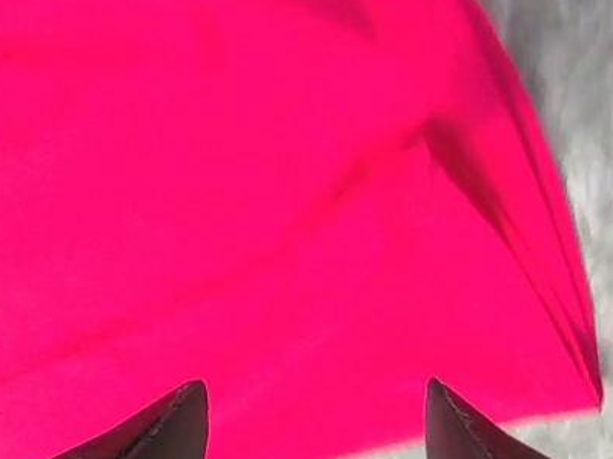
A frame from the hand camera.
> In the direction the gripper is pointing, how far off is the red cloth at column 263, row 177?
Roughly 111 mm ahead of the tips.
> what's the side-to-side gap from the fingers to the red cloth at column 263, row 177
Close to 23 mm to the left.
